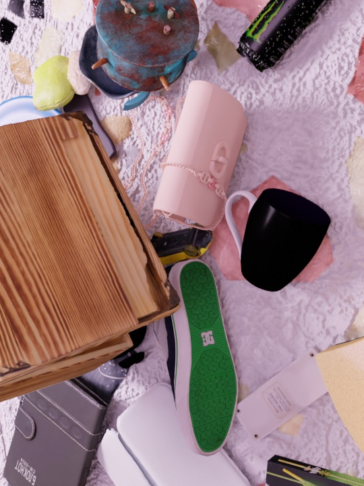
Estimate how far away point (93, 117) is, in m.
0.881
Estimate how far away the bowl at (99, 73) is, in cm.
82.0
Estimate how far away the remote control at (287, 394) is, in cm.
74.1
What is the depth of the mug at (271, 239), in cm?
71.2
